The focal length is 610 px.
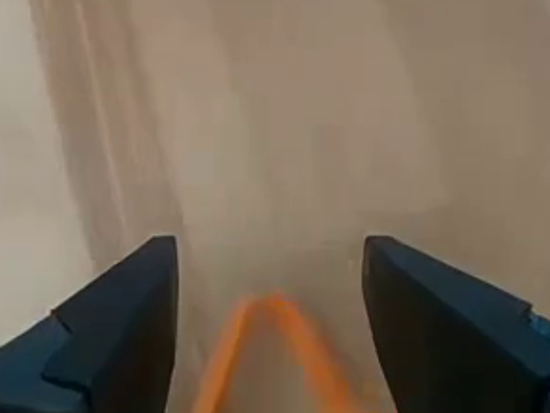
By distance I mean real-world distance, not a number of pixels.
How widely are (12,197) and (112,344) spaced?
0.096 metres

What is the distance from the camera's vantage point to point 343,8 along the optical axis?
0.170m

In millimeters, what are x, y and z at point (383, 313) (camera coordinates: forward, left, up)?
(101, -17, -17)

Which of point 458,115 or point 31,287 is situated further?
point 458,115

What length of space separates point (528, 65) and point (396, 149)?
0.156ft

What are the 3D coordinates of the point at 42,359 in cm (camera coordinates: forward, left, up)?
(6.2, 2.4, -1.6)

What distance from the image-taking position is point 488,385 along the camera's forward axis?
0.072 metres

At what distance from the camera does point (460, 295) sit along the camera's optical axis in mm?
83

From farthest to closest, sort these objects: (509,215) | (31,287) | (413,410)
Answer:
(509,215)
(31,287)
(413,410)

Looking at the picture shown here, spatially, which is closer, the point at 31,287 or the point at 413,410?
the point at 413,410

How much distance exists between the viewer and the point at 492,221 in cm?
16.6

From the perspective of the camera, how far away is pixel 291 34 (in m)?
0.167

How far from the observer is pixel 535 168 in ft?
0.560

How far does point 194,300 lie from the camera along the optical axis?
15.0 centimetres

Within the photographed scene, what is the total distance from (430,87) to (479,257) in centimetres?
4.7

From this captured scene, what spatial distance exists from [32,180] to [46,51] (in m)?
0.035

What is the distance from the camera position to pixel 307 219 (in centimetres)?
15.8
